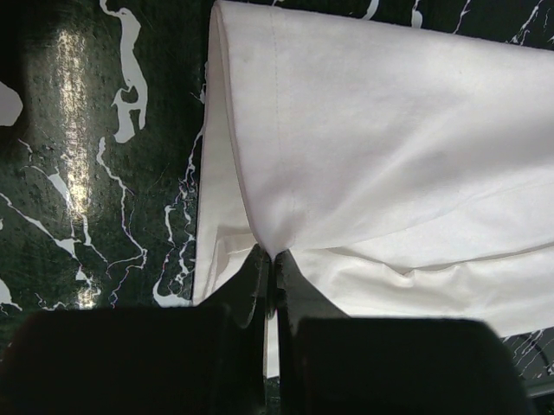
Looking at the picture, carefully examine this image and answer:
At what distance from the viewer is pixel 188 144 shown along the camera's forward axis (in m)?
0.16

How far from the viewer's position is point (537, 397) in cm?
49.5

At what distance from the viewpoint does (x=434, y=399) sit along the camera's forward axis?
2.9 cm

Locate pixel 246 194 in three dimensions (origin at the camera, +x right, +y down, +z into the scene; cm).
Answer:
(-1.4, -0.7, 14.8)

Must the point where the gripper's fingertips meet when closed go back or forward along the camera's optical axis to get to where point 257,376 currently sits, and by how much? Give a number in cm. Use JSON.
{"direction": "back", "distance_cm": 9.1}

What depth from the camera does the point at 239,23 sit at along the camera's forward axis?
0.430ft

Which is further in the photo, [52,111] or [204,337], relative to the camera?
[52,111]

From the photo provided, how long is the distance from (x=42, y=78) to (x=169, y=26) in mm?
52

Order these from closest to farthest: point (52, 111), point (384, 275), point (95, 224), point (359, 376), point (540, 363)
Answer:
point (359, 376), point (52, 111), point (95, 224), point (384, 275), point (540, 363)

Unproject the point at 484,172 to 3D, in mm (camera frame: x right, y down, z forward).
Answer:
(123, -23, 201)

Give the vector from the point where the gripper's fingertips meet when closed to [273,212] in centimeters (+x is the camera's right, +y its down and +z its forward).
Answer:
(0.0, -1.9, 0.4)

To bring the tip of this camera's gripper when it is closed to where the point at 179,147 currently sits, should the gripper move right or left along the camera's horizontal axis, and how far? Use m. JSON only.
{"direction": "left", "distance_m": 0.044}

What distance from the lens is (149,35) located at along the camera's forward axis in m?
0.13

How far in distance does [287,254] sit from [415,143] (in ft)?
0.33

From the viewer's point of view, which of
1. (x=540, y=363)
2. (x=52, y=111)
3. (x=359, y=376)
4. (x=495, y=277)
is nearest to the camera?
(x=359, y=376)

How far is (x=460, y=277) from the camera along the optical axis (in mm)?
266

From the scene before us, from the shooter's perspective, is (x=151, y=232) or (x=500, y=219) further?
(x=500, y=219)

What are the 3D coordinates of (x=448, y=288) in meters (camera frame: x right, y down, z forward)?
(0.136, 0.062, 0.266)

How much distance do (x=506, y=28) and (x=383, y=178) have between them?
102 millimetres

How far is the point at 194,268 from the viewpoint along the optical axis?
195 millimetres

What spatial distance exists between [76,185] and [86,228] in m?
0.02

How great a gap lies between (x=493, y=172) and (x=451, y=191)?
3.2 centimetres

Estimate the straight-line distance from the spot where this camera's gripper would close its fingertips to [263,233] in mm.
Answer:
12

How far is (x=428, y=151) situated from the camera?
0.605ft

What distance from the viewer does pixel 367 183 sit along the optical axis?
0.586 ft

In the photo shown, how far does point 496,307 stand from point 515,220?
3.58 inches

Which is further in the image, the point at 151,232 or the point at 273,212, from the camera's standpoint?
the point at 151,232
